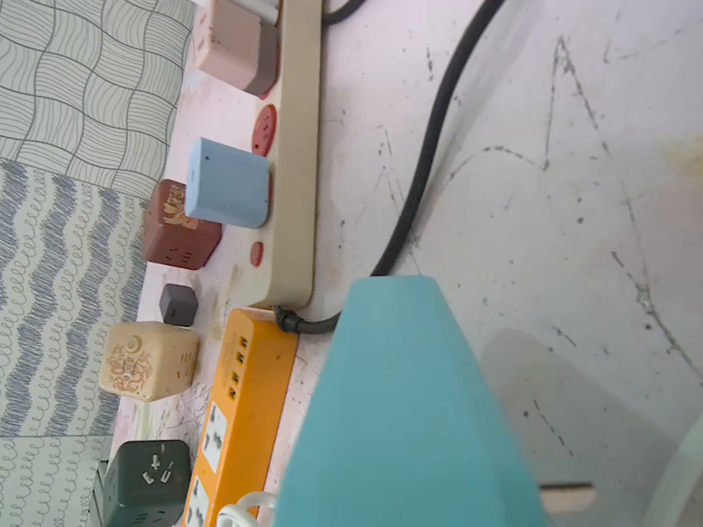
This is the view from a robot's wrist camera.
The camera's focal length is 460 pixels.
[request] depth of the spot at pixel x=106, y=523
Roughly is fine. Reply in plain English.
[reply] From the viewpoint of this photo, the spot at pixel x=106, y=523 is 39cm away.
[request] What's the 3D distance the spot at pixel x=413, y=52 to the spot at pixel x=267, y=274? Roughly is fine. Reply in plain English.
[reply] The actual distance between the spot at pixel x=413, y=52 and the spot at pixel x=267, y=274 is close to 15cm.
[request] Please verify whether the lens is less than 71cm from the spot at pixel x=324, y=134. Reply YES or NO.
[reply] YES
[request] If I'm looking through this camera, how far away is the spot at pixel x=327, y=38? Roughly is fine. Reply in plain English.
[reply] The depth of the spot at pixel x=327, y=38 is 35cm.
[request] If you measured from the camera, how much farther would the spot at pixel x=72, y=443 be than the spot at pixel x=267, y=274? Roughly is fine. Reply in plain English.
[reply] Measured from the camera, the spot at pixel x=72, y=443 sits behind the spot at pixel x=267, y=274 by 44cm.
